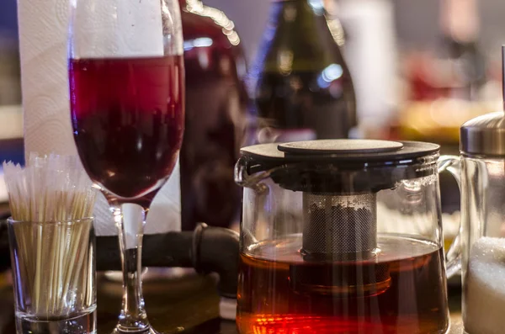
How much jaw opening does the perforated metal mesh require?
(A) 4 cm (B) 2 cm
(A) 4 cm
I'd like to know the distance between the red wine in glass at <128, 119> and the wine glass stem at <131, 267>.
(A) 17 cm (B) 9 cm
(B) 9 cm
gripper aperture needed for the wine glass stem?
1 cm
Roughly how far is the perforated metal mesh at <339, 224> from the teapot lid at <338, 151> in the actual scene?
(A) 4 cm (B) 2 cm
(A) 4 cm
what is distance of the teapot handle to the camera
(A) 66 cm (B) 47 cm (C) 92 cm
(A) 66 cm
